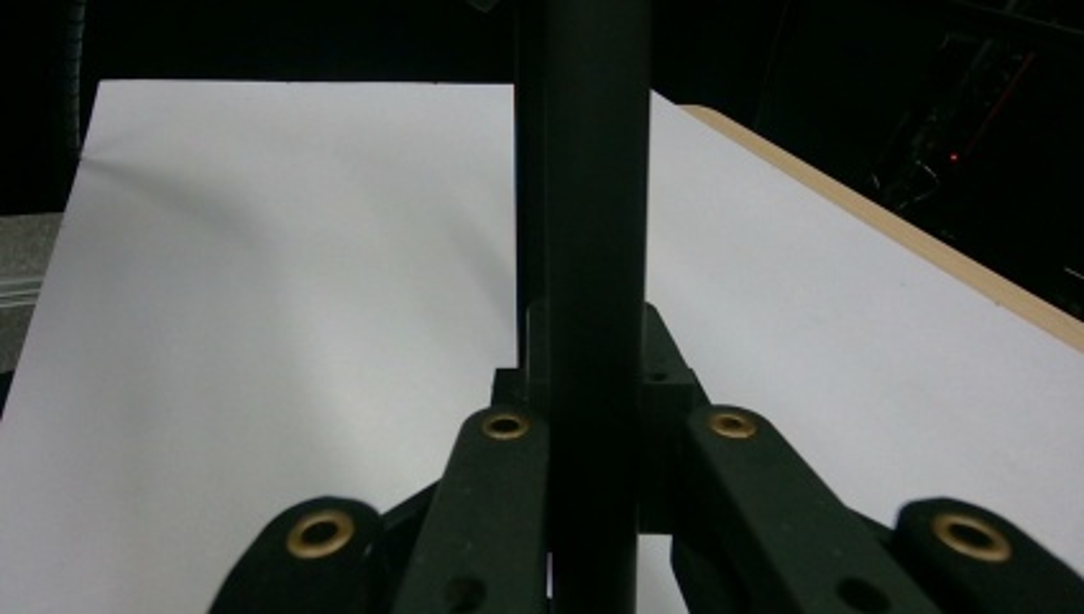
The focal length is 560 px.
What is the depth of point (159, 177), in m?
0.32
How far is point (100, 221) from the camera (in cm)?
27.8
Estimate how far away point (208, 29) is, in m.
0.94
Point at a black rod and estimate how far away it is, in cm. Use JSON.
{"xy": [596, 29], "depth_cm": 6.2}
